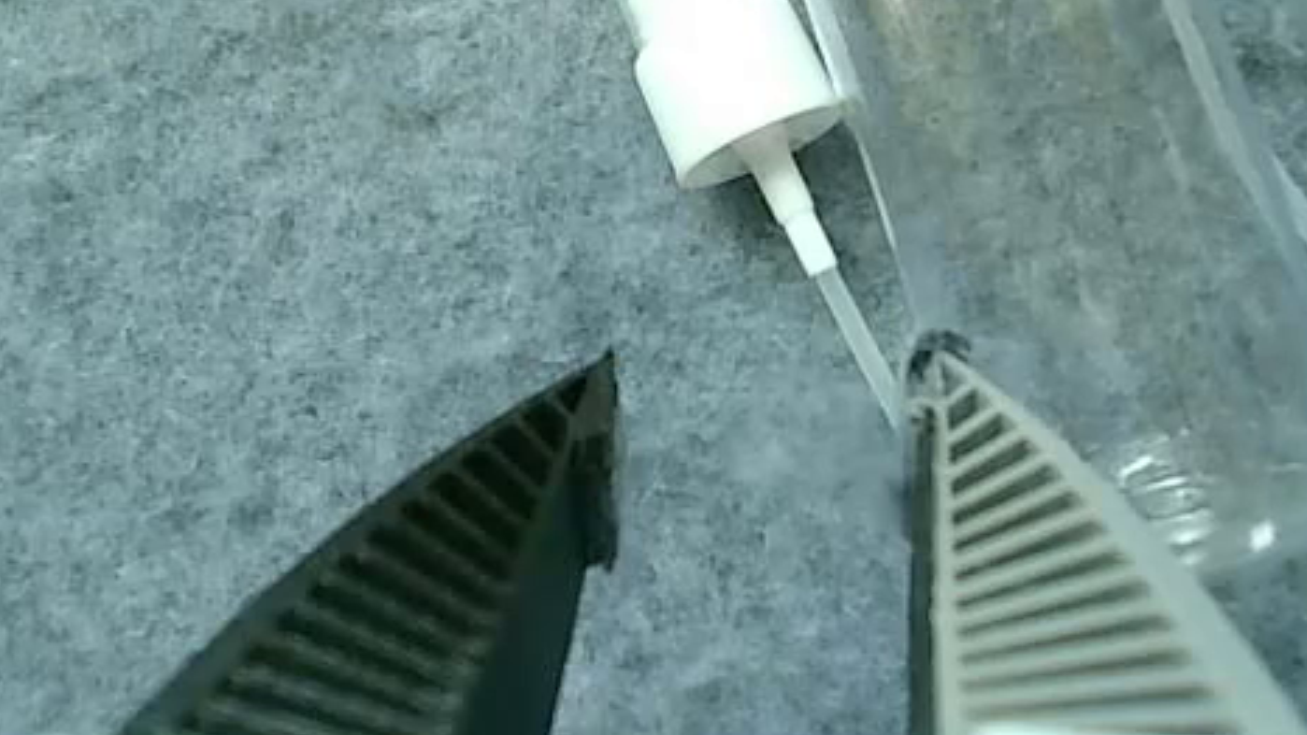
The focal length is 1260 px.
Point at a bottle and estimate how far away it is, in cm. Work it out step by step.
Pixel: (1067, 161)
Edge pixels: (865, 153), (1212, 26)
Size in the image = √((1212 − 865)² + (153 − 26)²) = 370 px
Actual size ≈ 4.5 cm
Depth = focal length × actual size ÷ size in the image = 1260 × 4.5 ÷ 370 = 15.3 cm
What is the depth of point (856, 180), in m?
0.168
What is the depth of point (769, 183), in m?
0.158
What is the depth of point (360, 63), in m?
0.184
